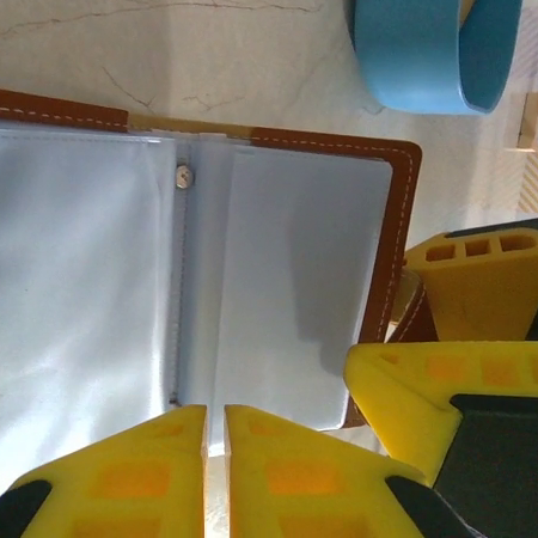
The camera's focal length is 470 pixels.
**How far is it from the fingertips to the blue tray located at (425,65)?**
approx. 15.9 cm

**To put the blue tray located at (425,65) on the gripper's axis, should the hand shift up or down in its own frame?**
up

